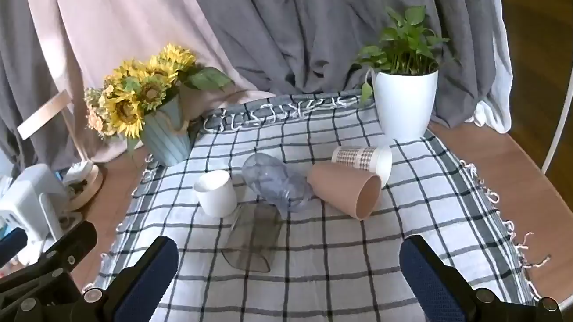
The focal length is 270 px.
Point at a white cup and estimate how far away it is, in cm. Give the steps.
Position in the image: (216, 194)
Edges: (198, 201), (233, 188)
Size in pixels = √((233 − 198)² + (201 − 188)²) = 37 px
Physical size ≈ 6.4 cm
Depth = focal length × physical size ÷ size in pixels = 270 × 6.4 ÷ 37 = 46.7 cm
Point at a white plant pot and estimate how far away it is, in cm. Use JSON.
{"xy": [405, 104], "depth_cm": 47.7}
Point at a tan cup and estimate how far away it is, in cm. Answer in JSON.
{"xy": [347, 190], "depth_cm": 38.5}
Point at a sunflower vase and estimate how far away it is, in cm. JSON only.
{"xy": [166, 139], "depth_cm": 58.1}
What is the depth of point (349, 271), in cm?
34.1
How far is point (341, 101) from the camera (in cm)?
67.5
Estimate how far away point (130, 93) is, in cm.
43.5
